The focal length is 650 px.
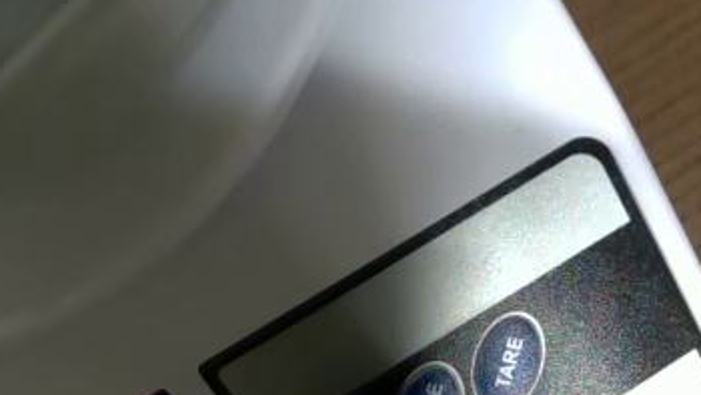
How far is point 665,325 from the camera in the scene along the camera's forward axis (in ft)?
0.320

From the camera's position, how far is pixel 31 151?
9.4 cm

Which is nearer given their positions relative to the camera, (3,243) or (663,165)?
(3,243)

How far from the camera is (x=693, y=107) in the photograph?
0.117 metres

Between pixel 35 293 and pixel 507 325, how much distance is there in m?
0.068

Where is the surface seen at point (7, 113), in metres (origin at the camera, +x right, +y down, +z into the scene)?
(-0.048, -0.012, 0.094)

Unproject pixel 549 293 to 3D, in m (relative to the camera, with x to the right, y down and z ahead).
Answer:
(0.030, 0.015, 0.096)

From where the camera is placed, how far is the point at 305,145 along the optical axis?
9.3 cm

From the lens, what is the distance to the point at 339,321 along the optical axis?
3.70 inches

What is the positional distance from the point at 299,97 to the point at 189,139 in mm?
16

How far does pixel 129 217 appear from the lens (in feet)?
0.304

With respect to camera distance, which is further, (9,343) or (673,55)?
(673,55)

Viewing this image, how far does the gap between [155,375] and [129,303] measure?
0.011 m

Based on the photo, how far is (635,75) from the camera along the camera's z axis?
117 millimetres

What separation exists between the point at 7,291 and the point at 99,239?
0.015 meters

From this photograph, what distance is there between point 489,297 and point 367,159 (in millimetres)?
27

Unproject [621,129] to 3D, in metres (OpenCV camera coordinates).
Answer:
(0.040, -0.010, 0.095)

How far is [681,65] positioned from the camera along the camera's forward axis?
117mm

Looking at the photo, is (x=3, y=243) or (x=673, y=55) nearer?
(x=3, y=243)

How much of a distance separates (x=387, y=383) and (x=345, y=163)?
3.3 centimetres

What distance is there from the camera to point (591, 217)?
96 millimetres
